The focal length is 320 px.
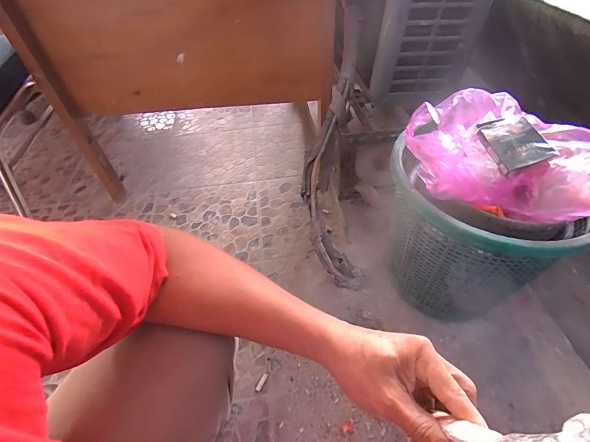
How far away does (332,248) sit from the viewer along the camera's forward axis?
2.221 feet

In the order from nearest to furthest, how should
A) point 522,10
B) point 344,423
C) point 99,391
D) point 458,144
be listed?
point 99,391
point 458,144
point 344,423
point 522,10

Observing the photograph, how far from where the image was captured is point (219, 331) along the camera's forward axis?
32.3 centimetres

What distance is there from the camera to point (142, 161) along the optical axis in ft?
3.797

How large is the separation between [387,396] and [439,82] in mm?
801

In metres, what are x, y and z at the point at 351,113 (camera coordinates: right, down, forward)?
(0.153, -0.290, 0.859)

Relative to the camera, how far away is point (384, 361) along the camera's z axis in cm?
27.3

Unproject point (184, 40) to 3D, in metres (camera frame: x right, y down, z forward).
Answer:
(-0.254, -0.417, 0.736)

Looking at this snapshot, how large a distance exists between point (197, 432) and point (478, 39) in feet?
3.055

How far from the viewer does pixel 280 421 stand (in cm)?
61.1

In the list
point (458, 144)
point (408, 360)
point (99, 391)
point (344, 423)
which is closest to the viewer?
point (408, 360)

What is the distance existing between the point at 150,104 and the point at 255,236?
17.63 inches

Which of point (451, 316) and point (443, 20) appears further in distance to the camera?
point (443, 20)

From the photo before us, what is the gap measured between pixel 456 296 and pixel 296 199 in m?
0.546

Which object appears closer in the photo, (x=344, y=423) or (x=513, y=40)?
(x=344, y=423)

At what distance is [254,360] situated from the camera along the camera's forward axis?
68.8 cm

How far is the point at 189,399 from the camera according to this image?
0.310 m

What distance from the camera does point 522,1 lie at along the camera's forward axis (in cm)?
70.7

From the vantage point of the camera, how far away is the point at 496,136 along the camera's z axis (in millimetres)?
466

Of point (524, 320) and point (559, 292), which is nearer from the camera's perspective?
point (524, 320)

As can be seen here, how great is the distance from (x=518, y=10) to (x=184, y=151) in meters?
1.051

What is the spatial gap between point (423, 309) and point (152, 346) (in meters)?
0.521

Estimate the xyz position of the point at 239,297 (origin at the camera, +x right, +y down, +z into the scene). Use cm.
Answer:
(-5.4, 7.4, 31.0)
